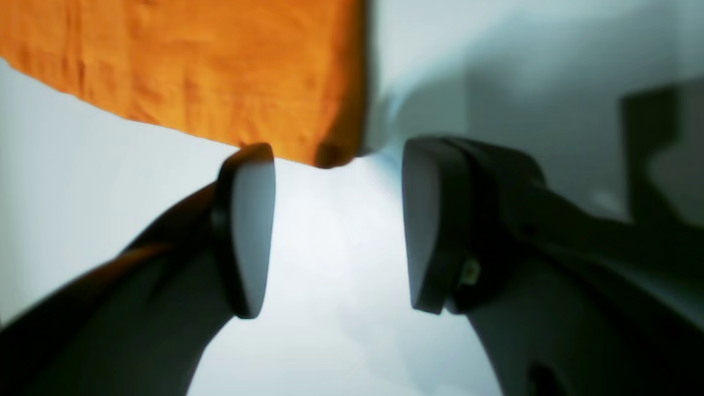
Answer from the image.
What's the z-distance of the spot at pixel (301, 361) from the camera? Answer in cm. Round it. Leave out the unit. 19
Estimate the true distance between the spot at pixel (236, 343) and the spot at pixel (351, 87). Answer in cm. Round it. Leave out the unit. 16
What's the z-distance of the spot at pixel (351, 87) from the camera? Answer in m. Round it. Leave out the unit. 0.13
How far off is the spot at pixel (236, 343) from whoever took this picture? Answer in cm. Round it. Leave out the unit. 22
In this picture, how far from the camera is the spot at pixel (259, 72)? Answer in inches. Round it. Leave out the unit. 6
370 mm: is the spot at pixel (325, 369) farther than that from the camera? no
